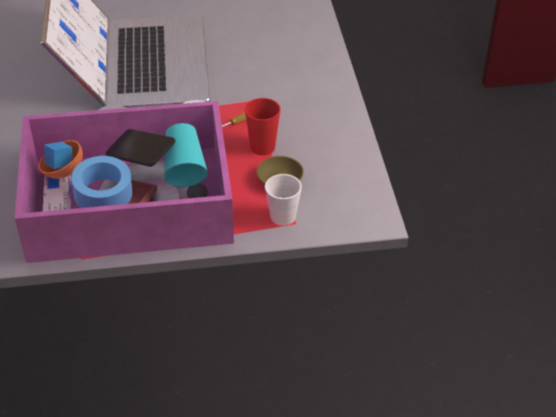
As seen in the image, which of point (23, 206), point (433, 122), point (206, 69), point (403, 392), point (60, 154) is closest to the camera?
point (23, 206)

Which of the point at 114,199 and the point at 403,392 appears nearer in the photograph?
the point at 114,199

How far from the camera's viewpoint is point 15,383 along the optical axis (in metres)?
2.848

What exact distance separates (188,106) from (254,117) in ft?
0.493

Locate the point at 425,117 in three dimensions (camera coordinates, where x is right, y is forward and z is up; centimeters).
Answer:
(54.8, 371.7, 33.8)

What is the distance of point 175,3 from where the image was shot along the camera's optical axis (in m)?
2.563

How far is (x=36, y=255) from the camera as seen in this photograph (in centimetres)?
190.3

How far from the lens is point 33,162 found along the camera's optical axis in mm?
2050

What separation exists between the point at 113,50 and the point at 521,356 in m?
1.471

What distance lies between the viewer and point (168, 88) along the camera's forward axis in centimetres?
229.0

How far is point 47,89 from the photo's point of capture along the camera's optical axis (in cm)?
230.3

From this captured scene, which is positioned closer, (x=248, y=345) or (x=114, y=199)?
(x=114, y=199)

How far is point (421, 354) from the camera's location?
9.603ft

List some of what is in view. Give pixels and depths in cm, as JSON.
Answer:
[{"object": "bowl", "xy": [279, 168], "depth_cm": 210.2}, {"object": "cup", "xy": [184, 157], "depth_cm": 191.7}]

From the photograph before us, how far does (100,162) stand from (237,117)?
0.382 meters

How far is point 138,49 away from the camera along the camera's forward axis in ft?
7.858

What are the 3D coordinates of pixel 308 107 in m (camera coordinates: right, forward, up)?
(0.070, 2.260, 0.229)

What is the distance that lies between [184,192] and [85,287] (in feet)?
3.863
